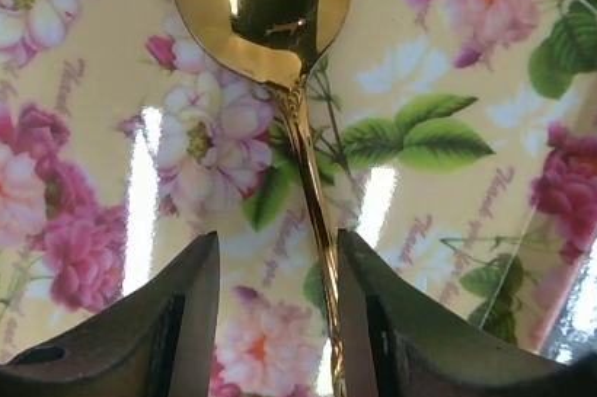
Starting from the centre of the picture, which direction leads toward the floral tray seen at (28,137), right or left?
=> left
After a pan to centre the floral tray seen at (28,137) that stops halfway, on which side of centre does the floral tray seen at (28,137) remain, left or right?
=> left
